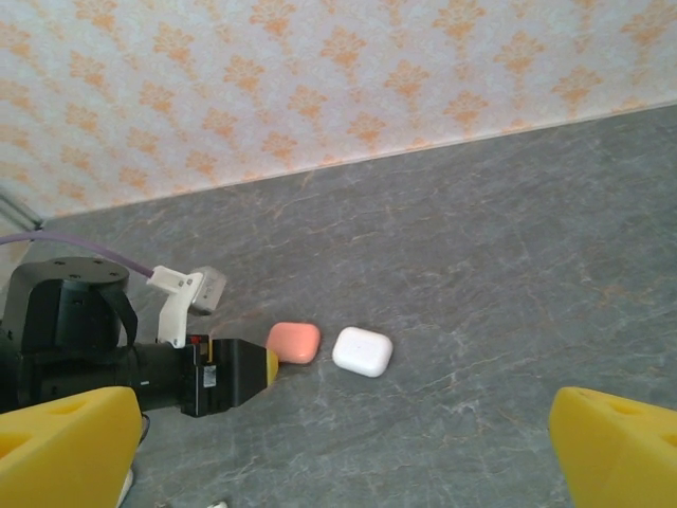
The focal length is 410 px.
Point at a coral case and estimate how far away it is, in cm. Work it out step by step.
Pixel: (293, 341)
Endpoints: (267, 341), (320, 344)
Size in pixels = √((320 - 267)² + (344 - 341)²) = 53 px
Physical size ≈ 6.0 cm
Depth = focal length × physical size / size in pixels = 410 × 6.0 / 53 = 46.4 cm
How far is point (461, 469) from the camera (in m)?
0.347
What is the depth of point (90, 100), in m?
0.613
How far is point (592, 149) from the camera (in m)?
0.513
